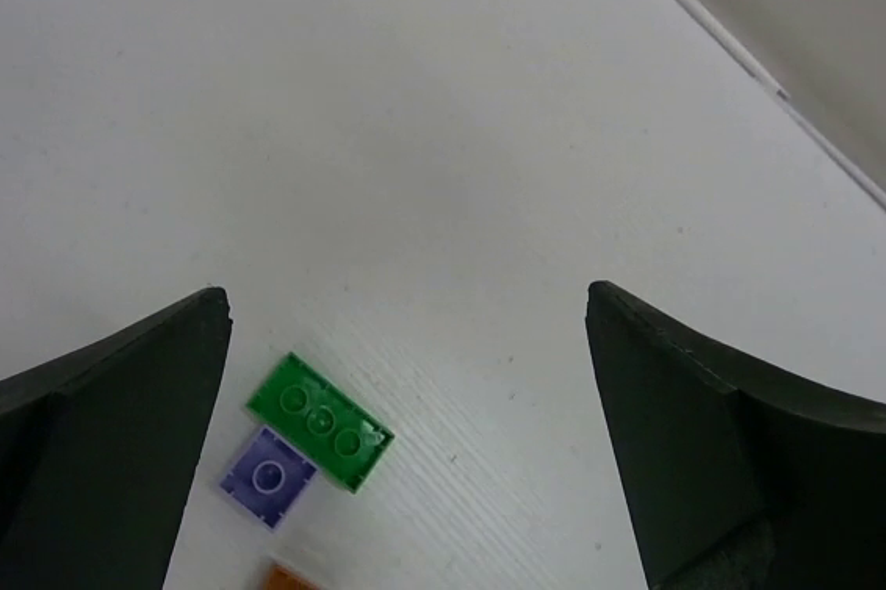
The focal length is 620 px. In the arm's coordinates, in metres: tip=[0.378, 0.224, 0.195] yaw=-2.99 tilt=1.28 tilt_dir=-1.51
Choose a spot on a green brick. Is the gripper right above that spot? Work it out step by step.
Green brick: pixel (320, 421)
Going straight down, the gripper lands at: (325, 386)
Error right in the picture ≈ 0.000 m
Error up in the picture ≈ -0.015 m
Picture right, in the arm's axes = (cos(yaw), sin(yaw)) = (cos(-2.99), sin(-2.99)) = (-0.989, -0.151)
Picture up, in the arm's axes = (-sin(yaw), cos(yaw)) = (0.151, -0.989)
Move = error right × picture right + error up × picture up = 0.000 × (-0.989, -0.151) + (-0.015) × (0.151, -0.989) = (-0.002, 0.015) m
Target = tip + move = (0.378, 0.224) + (-0.002, 0.015) = (0.376, 0.239) m
Length of the move = √((-0.002)² + 0.015²) = 0.015 m
Lined up (within 0.02 m)? 0.015 < 0.02, so yes
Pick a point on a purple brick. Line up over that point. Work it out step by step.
Purple brick: pixel (268, 478)
Going straight down, the gripper lands at: (325, 386)
Error right in the picture ≈ -0.022 m
Error up in the picture ≈ -0.039 m
Picture right, in the arm's axes = (cos(yaw), sin(yaw)) = (cos(-2.99), sin(-2.99)) = (-0.989, -0.151)
Picture up, in the arm's axes = (-sin(yaw), cos(yaw)) = (0.151, -0.989)
Move = error right × picture right + error up × picture up = -0.022 × (-0.989, -0.151) + (-0.039) × (0.151, -0.989) = (0.016, 0.042) m
Target = tip + move = (0.378, 0.224) + (0.016, 0.042) = (0.394, 0.266) m
Length of the move = √(0.016² + 0.042²) = 0.045 m
Lined up before the move (within 0.02 m)? 0.045 ≥ 0.02, so no
